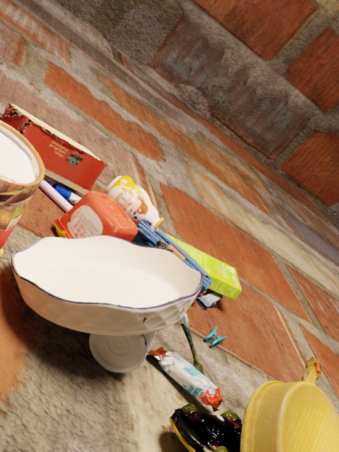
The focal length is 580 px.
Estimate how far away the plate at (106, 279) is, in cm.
62.2
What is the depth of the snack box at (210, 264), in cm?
97.0
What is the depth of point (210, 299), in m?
0.929
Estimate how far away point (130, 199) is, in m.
0.948
